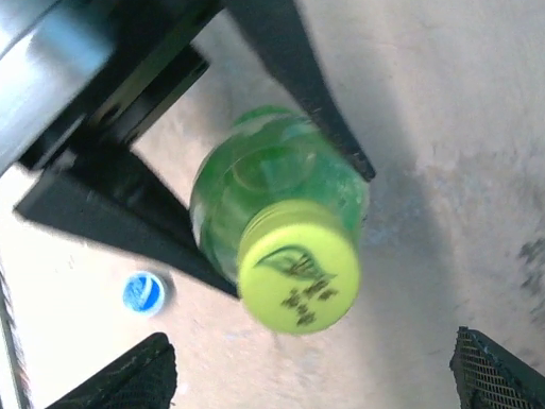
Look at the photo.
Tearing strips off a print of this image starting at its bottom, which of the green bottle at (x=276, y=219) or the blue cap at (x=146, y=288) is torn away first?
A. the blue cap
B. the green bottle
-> A.
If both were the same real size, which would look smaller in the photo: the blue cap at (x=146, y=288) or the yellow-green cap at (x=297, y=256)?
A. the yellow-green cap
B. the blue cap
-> B.
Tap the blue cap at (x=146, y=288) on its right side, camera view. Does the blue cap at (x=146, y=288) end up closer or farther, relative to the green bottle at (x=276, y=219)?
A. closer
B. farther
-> B.
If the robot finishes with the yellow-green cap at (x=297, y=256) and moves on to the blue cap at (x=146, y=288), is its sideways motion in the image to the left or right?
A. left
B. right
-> A.
